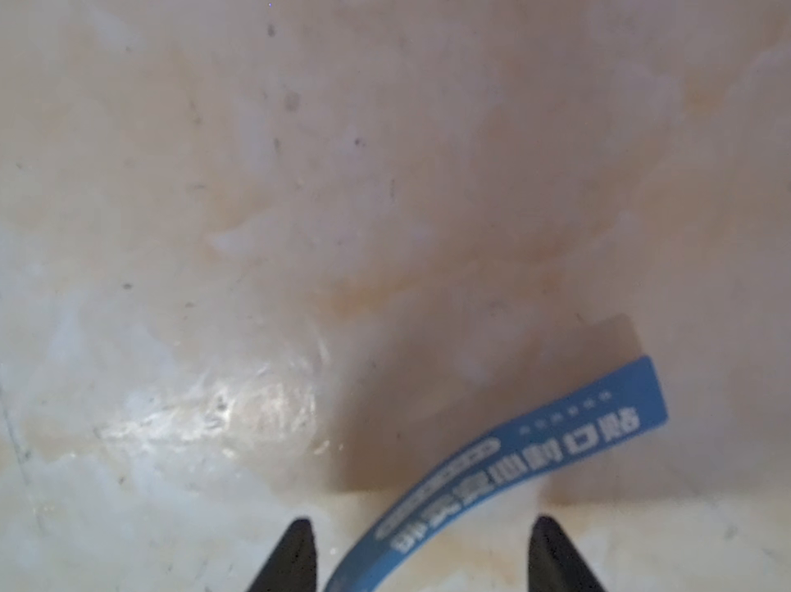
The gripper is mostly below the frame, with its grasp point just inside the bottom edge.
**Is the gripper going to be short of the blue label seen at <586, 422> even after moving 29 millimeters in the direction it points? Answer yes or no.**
No.

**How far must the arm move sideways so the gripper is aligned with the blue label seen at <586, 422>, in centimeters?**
Right by 3.2 centimeters.

